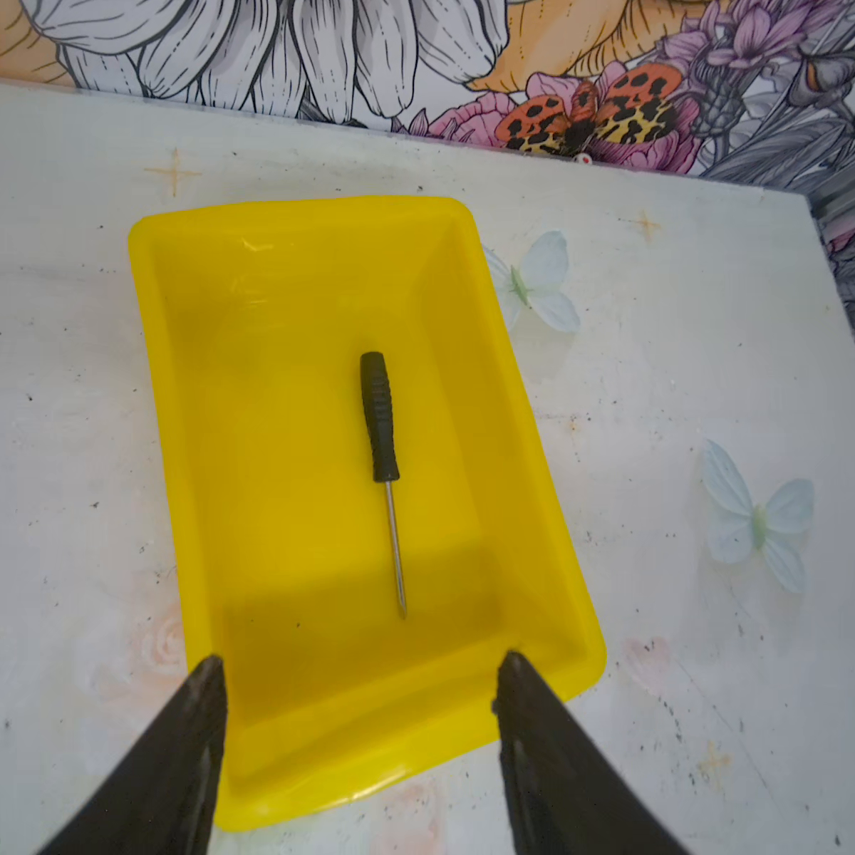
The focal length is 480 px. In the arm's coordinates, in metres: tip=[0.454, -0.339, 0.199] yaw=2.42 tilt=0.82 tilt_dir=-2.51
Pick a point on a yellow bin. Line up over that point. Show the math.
Yellow bin: at (152, 308)
Going straight down, the gripper lands at: (284, 627)
Gap right in the picture ≈ -0.072 m
Gap up in the picture ≈ 0.131 m
Picture right, in the arm's axes = (cos(yaw), sin(yaw)) = (cos(2.42), sin(2.42)) = (-0.751, 0.661)
Picture up, in the arm's axes = (-sin(yaw), cos(yaw)) = (-0.661, -0.751)
Move = gap right * picture right + gap up * picture up = -0.072 * (-0.751, 0.661) + 0.131 * (-0.661, -0.751) = (-0.033, -0.146) m
Target = tip + move = (0.454, -0.339) + (-0.033, -0.146) = (0.421, -0.485) m
Distance to move = sqrt((-0.033)^2 + (-0.146)^2) = 0.150 m
Lined up already (within 0.02 m)? 0.150 >= 0.02, so no
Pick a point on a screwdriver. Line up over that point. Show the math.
Screwdriver: at (382, 445)
Going straight down, the gripper lands at: (284, 627)
Gap right in the picture ≈ 0.051 m
Gap up in the picture ≈ 0.092 m
Picture right, in the arm's axes = (cos(yaw), sin(yaw)) = (cos(2.42), sin(2.42)) = (-0.751, 0.661)
Picture up, in the arm's axes = (-sin(yaw), cos(yaw)) = (-0.661, -0.751)
Move = gap right * picture right + gap up * picture up = 0.051 * (-0.751, 0.661) + 0.092 * (-0.661, -0.751) = (-0.099, -0.035) m
Target = tip + move = (0.454, -0.339) + (-0.099, -0.035) = (0.355, -0.374) m
Distance to move = sqrt((-0.099)^2 + (-0.035)^2) = 0.105 m
Lined up already (within 0.02 m)? 0.105 >= 0.02, so no
